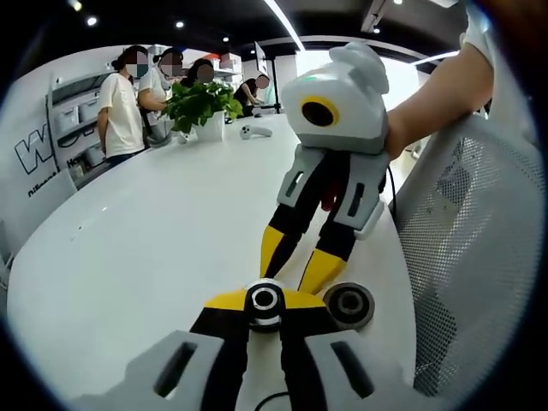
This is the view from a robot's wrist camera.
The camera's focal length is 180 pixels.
Query: Which is at less depth: point (139, 270) or point (183, 227)? Reply in plain English.
Result: When point (139, 270) and point (183, 227) are compared by distance to the camera, the closer is point (139, 270).
Query: Need the farther of the metal wheel near (266, 298) and point (258, 108) from the camera. Reply in plain English.
Result: When the metal wheel near (266, 298) and point (258, 108) are compared by camera distance, the farther is point (258, 108).
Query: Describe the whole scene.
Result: A long white table with rounded edges fills much of a bright room with a dark ceiling and strip lighting. In the foreground, yellow-tipped grippers work near small round dark parts, and a person's arm reaches in from the right. Further back are a leafy green plant in a white pot, shelves along the wall and several people standing.
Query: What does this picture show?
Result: Two grippers with yellow-and-black fingers meet over a white table around small round parts, with a few people in the background.
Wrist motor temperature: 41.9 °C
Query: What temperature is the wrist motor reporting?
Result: The wrist motor is reporting 41.9 °C.
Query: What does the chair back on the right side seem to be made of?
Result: Perforated mesh
